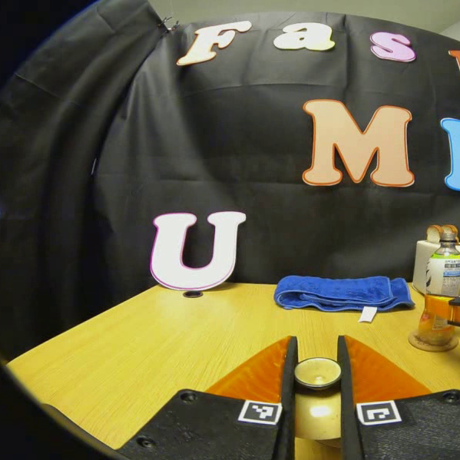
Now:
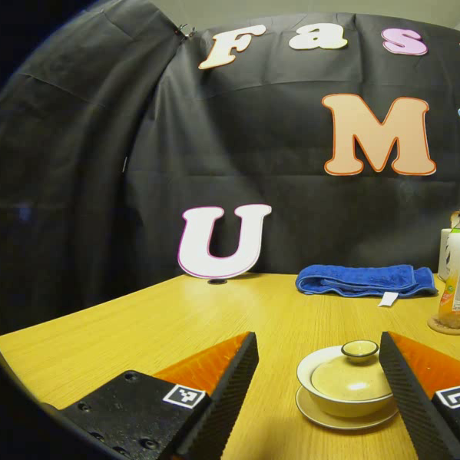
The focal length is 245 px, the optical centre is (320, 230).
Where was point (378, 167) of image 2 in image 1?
[357, 177]
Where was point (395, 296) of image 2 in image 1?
[374, 310]
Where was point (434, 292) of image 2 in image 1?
[411, 306]
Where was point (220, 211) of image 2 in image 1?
[193, 218]
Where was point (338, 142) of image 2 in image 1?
[317, 150]
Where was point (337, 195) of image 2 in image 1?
[313, 204]
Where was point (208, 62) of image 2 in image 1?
[187, 58]
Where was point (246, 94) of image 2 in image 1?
[224, 94]
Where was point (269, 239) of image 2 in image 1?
[243, 249]
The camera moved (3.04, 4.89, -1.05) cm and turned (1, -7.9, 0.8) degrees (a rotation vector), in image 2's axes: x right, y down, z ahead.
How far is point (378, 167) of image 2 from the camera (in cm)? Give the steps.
Same point in image 1: (357, 177)
Lens distortion: too large to triangulate
Depth: about 73.6 cm
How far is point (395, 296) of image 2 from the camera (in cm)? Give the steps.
Same point in image 1: (374, 310)
Lens distortion: too large to triangulate
Depth: about 51.0 cm
